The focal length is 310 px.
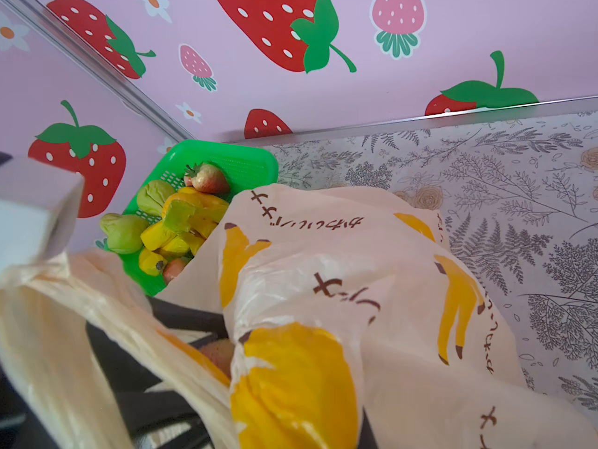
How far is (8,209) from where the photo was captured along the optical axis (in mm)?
99

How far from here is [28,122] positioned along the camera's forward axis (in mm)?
671

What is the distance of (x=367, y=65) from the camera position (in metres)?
0.44

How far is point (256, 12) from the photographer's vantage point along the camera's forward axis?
454 mm

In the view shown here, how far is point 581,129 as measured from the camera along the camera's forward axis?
1.002 ft

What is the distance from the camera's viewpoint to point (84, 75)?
727mm

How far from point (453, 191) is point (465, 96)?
0.14 m

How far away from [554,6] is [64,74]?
2.806 ft

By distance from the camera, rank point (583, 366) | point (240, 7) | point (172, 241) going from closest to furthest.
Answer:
1. point (583, 366)
2. point (240, 7)
3. point (172, 241)

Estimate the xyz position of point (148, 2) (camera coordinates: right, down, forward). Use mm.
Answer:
(-240, -339, 529)

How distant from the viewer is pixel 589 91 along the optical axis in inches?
12.85

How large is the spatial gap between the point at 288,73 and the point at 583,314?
1.626 ft

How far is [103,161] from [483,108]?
78.2cm

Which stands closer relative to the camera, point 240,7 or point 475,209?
point 475,209

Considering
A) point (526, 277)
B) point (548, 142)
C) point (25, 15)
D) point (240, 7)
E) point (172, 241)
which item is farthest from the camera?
point (25, 15)

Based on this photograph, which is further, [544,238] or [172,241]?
[172,241]

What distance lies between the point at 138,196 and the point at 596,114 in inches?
28.23

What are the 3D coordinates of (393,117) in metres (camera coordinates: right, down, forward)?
(0.160, -0.168, 0.501)

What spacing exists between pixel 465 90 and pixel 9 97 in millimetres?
807

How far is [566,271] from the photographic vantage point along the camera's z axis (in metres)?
0.26

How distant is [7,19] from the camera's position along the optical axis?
0.64 m

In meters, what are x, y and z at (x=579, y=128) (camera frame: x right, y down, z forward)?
(0.311, -0.099, 0.307)
